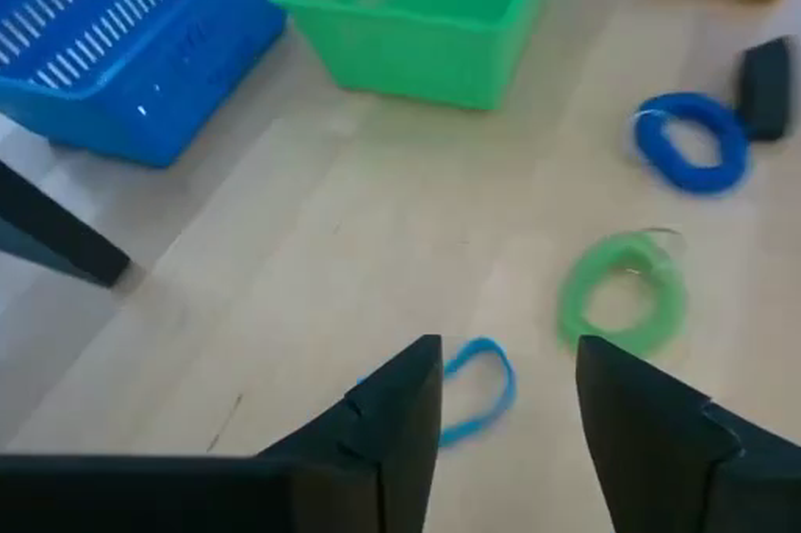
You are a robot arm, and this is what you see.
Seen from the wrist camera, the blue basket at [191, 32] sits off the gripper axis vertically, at 8.0 cm up.
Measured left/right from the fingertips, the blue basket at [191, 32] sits 13.7 cm left.
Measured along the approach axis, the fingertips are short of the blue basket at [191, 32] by 16.1 cm.
